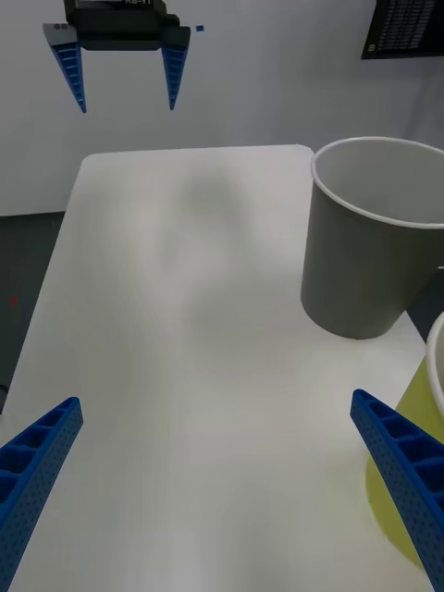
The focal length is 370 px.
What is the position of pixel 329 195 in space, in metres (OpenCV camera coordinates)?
(0.125, -0.115, 0.404)

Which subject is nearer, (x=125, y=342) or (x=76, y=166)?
(x=125, y=342)

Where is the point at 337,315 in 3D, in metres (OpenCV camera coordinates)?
(0.171, 0.024, 0.522)

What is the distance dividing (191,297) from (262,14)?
139.8 cm

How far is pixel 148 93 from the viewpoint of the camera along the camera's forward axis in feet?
5.20

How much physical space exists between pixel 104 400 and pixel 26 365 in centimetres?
12.6

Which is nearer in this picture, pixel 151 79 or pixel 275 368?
pixel 275 368

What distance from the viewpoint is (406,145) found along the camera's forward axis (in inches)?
19.52

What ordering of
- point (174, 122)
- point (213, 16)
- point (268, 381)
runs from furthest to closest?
point (174, 122), point (213, 16), point (268, 381)

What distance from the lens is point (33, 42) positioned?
1400 mm

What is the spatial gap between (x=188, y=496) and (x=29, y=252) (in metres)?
1.72

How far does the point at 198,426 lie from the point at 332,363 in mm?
211

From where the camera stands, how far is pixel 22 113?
5.159 ft

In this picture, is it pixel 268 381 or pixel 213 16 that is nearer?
pixel 268 381

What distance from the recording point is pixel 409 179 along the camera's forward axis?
51.4 cm

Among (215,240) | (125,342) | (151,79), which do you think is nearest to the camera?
(125,342)

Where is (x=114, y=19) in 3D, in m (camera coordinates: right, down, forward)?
(-0.125, -0.335, 0.431)

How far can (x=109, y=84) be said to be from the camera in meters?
1.54

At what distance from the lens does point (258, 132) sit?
1.78 meters

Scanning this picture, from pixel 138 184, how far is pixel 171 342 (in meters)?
0.46

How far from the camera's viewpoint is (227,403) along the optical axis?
480 millimetres

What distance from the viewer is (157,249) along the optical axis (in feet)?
2.26

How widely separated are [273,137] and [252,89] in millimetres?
262
